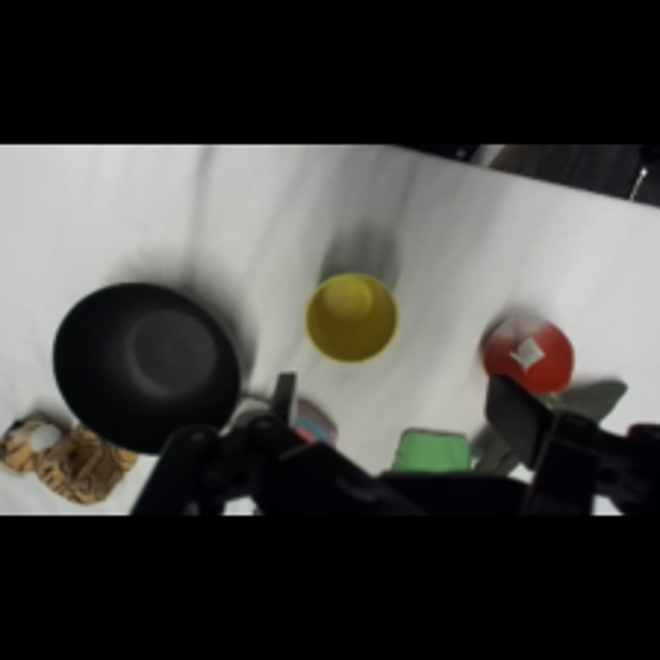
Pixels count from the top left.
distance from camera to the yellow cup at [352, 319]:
0.377m
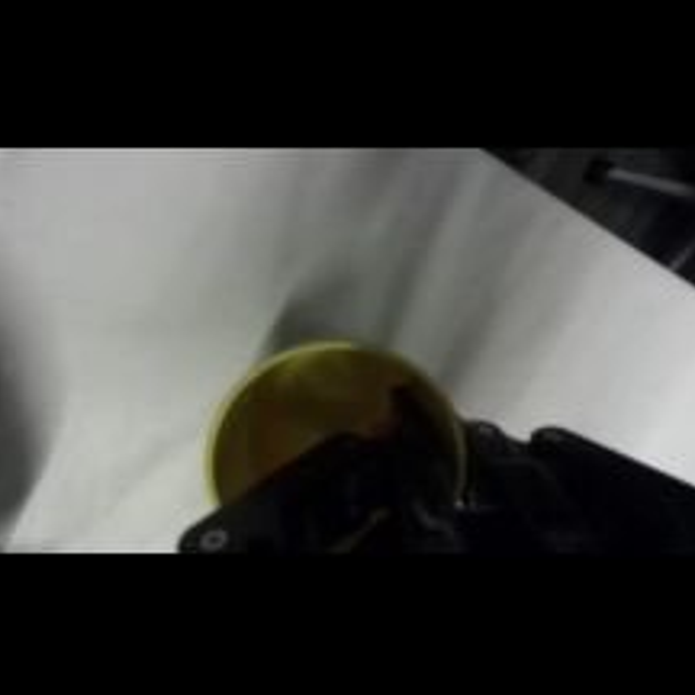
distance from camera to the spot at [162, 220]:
0.173m
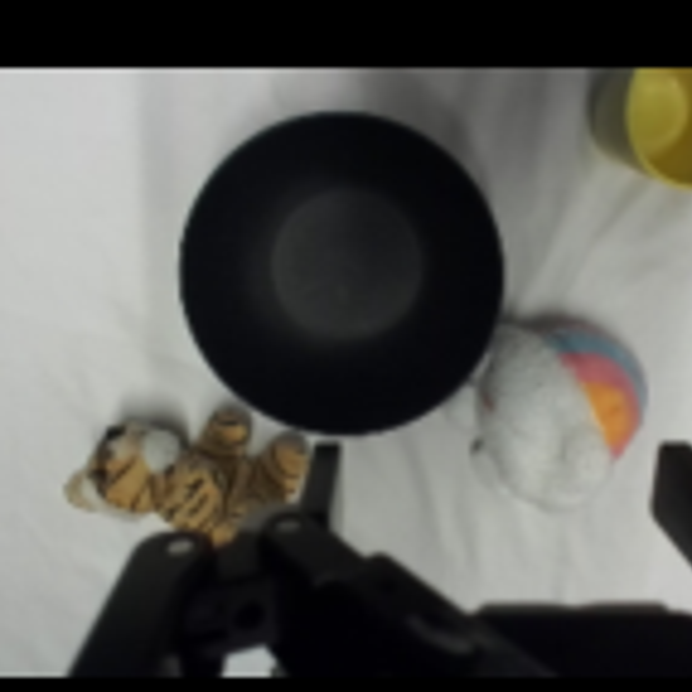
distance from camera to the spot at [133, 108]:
0.367m
